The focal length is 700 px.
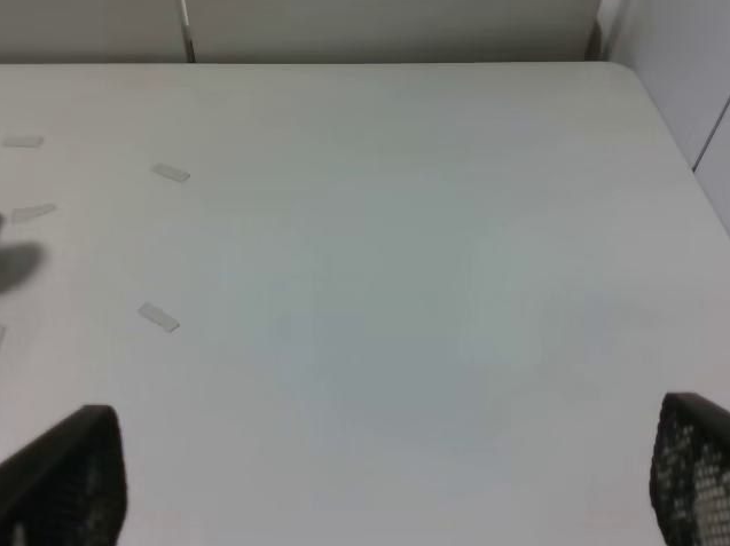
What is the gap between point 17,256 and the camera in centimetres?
49.7

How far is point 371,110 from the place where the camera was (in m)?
0.638

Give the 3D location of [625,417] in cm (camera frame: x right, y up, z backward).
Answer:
(15.3, -8.5, -41.3)

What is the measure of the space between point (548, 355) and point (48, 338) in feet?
1.041

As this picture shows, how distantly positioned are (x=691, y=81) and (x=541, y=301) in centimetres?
26.5

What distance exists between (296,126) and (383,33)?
0.525 feet

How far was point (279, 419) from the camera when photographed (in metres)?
0.408

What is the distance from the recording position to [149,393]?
42.0cm

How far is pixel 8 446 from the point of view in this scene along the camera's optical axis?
0.394m

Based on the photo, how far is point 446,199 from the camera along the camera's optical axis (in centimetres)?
55.1

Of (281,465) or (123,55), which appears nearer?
(281,465)

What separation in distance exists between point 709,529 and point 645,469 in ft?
0.996

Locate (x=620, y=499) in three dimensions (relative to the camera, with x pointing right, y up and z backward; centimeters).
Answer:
(13.6, -12.1, -37.6)

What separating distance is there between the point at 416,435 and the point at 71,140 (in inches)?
15.50

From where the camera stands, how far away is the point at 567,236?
0.524m

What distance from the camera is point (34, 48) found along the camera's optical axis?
684 mm

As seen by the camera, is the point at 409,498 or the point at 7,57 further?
the point at 7,57

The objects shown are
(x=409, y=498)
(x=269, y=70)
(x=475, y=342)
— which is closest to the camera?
(x=409, y=498)

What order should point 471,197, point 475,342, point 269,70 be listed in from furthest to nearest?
point 269,70 > point 471,197 > point 475,342

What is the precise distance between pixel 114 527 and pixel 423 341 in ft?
1.105

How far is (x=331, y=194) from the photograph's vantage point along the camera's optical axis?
0.554 metres

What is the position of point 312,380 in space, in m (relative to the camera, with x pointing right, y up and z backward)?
(-0.032, -0.066, -0.427)

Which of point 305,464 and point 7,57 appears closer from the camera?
point 305,464
